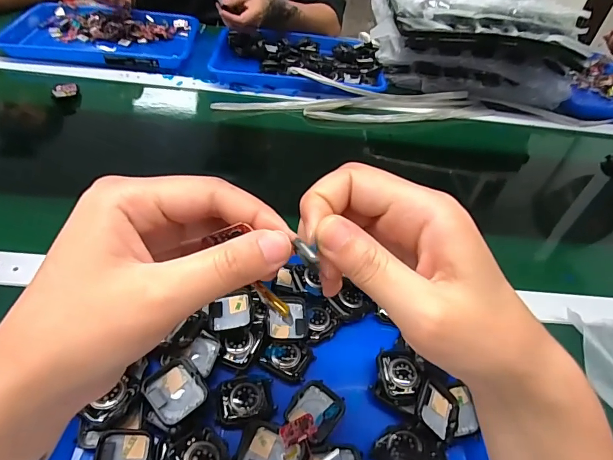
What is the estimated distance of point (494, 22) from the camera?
72.9cm

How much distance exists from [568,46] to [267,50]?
54.2 centimetres

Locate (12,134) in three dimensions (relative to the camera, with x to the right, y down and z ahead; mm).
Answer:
(-970, -316, 1340)

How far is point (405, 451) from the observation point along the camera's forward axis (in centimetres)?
29.3

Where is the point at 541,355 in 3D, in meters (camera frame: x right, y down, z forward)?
(0.097, 0.052, 0.167)

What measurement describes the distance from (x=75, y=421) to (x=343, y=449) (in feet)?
0.631

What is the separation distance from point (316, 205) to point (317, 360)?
0.743 ft

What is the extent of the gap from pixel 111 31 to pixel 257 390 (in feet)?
2.648

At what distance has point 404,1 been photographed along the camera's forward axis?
2.438ft

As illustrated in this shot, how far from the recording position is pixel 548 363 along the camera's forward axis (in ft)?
0.550

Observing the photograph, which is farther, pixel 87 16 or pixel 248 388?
pixel 87 16

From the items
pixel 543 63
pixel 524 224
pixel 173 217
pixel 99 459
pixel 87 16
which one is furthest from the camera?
pixel 524 224

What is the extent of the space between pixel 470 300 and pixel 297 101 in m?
0.620

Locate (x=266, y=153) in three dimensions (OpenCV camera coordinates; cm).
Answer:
(-11.8, -22.9, 121.3)

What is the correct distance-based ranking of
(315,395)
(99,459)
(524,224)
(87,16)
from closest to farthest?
(99,459) < (315,395) < (87,16) < (524,224)

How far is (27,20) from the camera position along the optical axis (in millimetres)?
852

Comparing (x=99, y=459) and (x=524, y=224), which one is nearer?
(x=99, y=459)

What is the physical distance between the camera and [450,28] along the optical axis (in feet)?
2.312

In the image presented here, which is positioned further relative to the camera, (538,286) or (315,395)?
(538,286)

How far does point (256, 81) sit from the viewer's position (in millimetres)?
739

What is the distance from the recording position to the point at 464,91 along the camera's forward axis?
2.481 ft

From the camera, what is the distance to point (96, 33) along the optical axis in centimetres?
81.6

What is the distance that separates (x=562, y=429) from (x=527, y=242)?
3.148 ft
